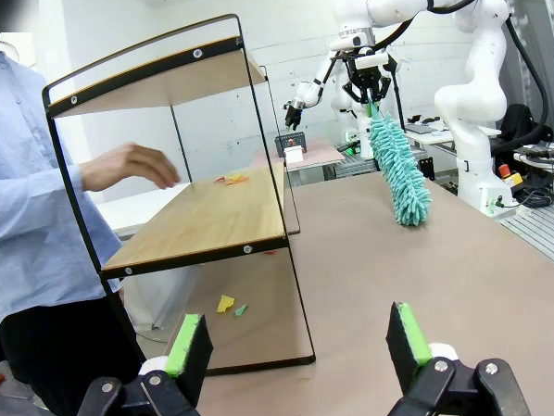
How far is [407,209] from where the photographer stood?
2.073ft

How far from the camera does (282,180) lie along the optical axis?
20.48 inches

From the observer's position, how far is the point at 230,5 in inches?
120.53

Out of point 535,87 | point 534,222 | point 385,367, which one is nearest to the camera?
point 385,367

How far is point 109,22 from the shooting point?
208.9 centimetres

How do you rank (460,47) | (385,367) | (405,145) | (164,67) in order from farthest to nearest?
(460,47) > (405,145) > (385,367) > (164,67)

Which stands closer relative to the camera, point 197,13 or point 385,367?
point 385,367

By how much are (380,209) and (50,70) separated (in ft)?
6.51

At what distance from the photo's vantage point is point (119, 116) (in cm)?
215.3

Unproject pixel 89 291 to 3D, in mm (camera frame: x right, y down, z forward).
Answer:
(-331, 146, 517)

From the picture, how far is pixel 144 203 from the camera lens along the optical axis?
141.4 cm

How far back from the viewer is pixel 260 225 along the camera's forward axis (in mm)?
341

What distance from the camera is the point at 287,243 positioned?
12.06 inches

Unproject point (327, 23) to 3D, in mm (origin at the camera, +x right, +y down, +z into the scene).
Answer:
(538, -1951, 3164)

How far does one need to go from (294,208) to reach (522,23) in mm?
3403

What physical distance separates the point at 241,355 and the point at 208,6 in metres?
3.59

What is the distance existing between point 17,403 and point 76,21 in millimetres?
2406

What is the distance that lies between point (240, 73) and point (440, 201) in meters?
0.57

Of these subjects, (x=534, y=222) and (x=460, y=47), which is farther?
(x=460, y=47)

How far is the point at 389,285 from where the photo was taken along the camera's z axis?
1.522ft

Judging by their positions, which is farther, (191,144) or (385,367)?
(191,144)

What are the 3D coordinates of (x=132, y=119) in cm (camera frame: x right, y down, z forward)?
(-109.8, -67.9, 235.1)

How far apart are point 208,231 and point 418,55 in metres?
3.65
